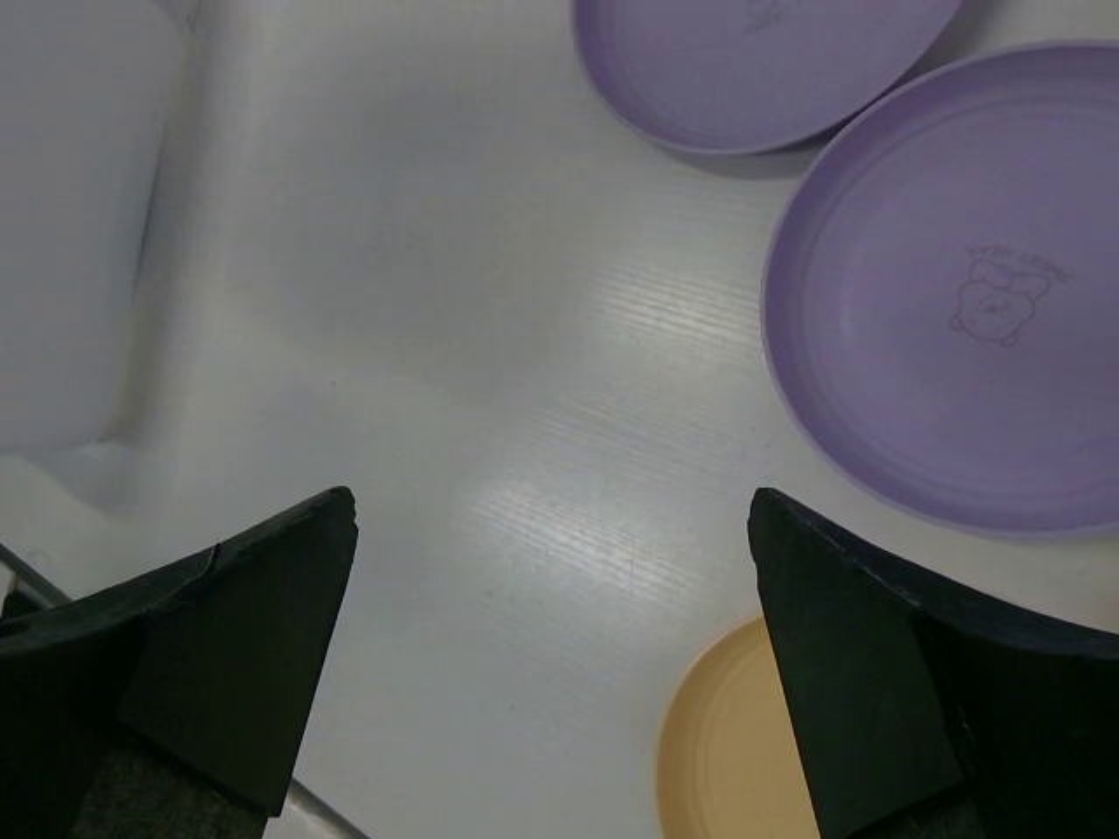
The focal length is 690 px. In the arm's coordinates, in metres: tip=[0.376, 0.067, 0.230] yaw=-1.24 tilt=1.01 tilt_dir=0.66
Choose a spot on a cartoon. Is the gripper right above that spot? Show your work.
Cartoon: pixel (1000, 298)
Going straight down, the gripper lands at: (767, 474)
Offset right in the picture ≈ 0.101 m
Offset up in the picture ≈ 0.076 m
Picture right, in the arm's axes = (cos(yaw), sin(yaw)) = (cos(-1.24), sin(-1.24)) = (0.325, -0.946)
Picture up, in the arm's axes = (-sin(yaw), cos(yaw)) = (0.946, 0.325)
Move = offset right * picture right + offset up * picture up = 0.101 * (0.325, -0.946) + 0.076 * (0.946, 0.325) = (0.105, -0.071) m
Goal = tip + move = (0.376, 0.067) + (0.105, -0.071) = (0.481, -0.004) m
Length of the move = sqrt(0.105^2 + (-0.071)^2) = 0.127 m
Lined up (within 0.02 m)? 0.127 >= 0.02, so no
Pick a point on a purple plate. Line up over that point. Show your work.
Purple plate: pixel (712, 77)
Going straight down, the gripper lands at: (767, 474)
Offset right in the picture ≈ -0.022 m
Offset up in the picture ≈ 0.203 m
Picture right, in the arm's axes = (cos(yaw), sin(yaw)) = (cos(-1.24), sin(-1.24)) = (0.325, -0.946)
Picture up, in the arm's axes = (-sin(yaw), cos(yaw)) = (0.946, 0.325)
Move = offset right * picture right + offset up * picture up = -0.022 * (0.325, -0.946) + 0.203 * (0.946, 0.325) = (0.185, 0.087) m
Goal = tip + move = (0.376, 0.067) + (0.185, 0.087) = (0.561, 0.154) m
Length of the move = sqrt(0.185^2 + 0.087^2) = 0.204 m
Lined up already (within 0.02 m)? 0.204 >= 0.02, so no
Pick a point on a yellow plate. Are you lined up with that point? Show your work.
Yellow plate: pixel (728, 761)
Going straight down, the gripper lands at: (767, 474)
Offset right in the picture ≈ -0.021 m
Offset up in the picture ≈ -0.143 m
Picture right, in the arm's axes = (cos(yaw), sin(yaw)) = (cos(-1.24), sin(-1.24)) = (0.325, -0.946)
Picture up, in the arm's axes = (-sin(yaw), cos(yaw)) = (0.946, 0.325)
Move = offset right * picture right + offset up * picture up = -0.021 * (0.325, -0.946) + (-0.143) * (0.946, 0.325) = (-0.142, -0.027) m
Goal = tip + move = (0.376, 0.067) + (-0.142, -0.027) = (0.234, 0.040) m
Length of the move = sqrt((-0.142)^2 + (-0.027)^2) = 0.145 m
Lined up (within 0.02 m)? 0.145 >= 0.02, so no
